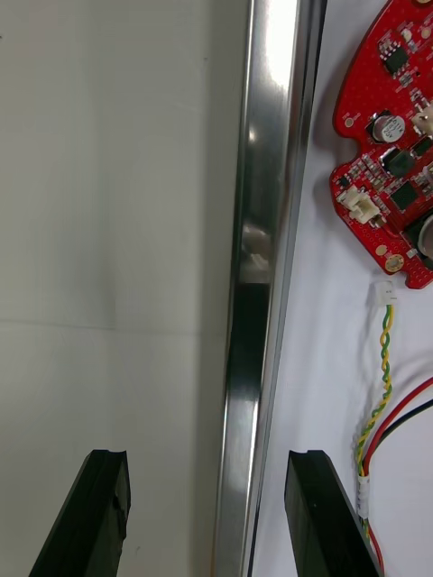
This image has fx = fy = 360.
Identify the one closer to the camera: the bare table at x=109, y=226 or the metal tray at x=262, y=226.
the metal tray
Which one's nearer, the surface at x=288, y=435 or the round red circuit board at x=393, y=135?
the round red circuit board at x=393, y=135
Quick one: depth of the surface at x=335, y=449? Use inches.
5.6in
